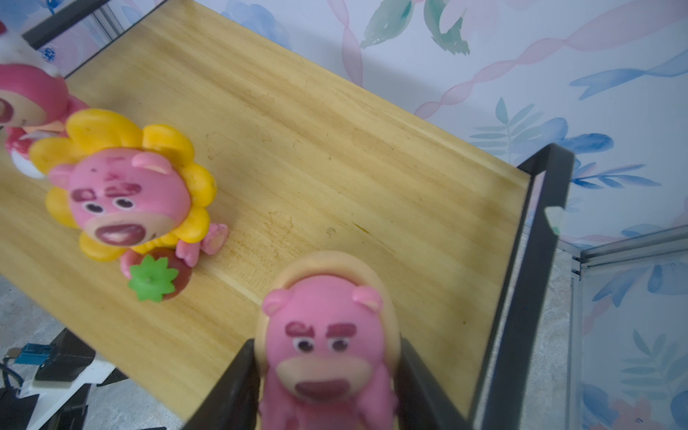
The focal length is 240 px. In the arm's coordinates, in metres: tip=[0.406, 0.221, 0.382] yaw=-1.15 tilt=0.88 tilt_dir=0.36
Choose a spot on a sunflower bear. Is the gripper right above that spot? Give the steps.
Sunflower bear: at (132, 191)
Going straight down, the gripper lands at: (323, 352)
Gap right in the image ~ -0.064 m
Gap up in the image ~ 0.047 m
Image right, in the arm's axes = (cos(yaw), sin(yaw)) = (cos(-1.15), sin(-1.15)) = (0.408, -0.913)
Image up, in the arm's axes = (-sin(yaw), cos(yaw)) = (0.913, 0.408)
Move = gap right * image right + gap up * image up = -0.064 * (0.408, -0.913) + 0.047 * (0.913, 0.408) = (0.017, 0.078) m
Goal = tip + move = (0.406, 0.221) + (0.017, 0.078) = (0.423, 0.299) m
Distance to move = sqrt(0.017**2 + 0.078**2) = 0.080 m
Lined up (within 0.02 m)? 0.080 >= 0.02, so no
